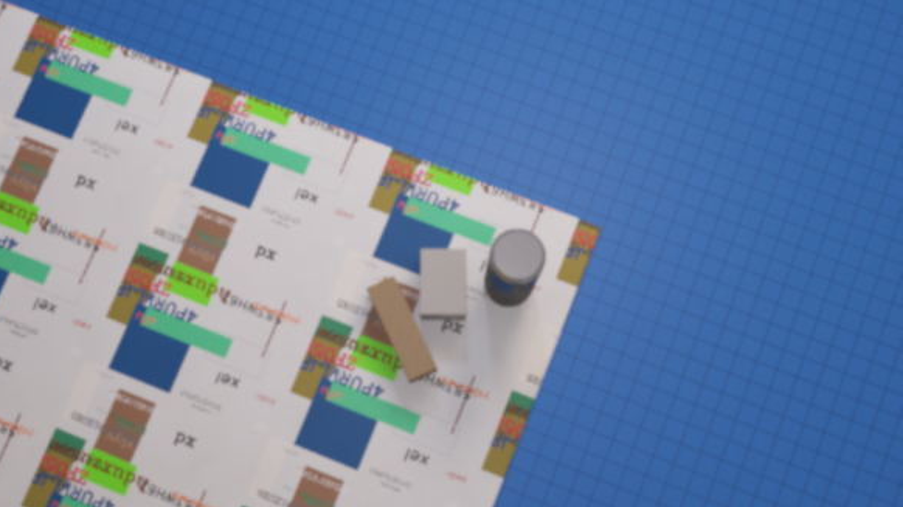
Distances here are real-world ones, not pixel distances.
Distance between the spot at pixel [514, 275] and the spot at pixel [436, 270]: 12.4 centimeters
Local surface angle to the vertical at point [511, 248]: 90 deg
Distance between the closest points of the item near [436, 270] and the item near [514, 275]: 1.9 centimeters
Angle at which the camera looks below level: 77 deg
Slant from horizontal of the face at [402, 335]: 0 deg
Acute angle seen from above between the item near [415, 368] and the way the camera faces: 27 deg
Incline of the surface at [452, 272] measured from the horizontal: 0 deg
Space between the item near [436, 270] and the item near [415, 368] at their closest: 0.7 centimeters
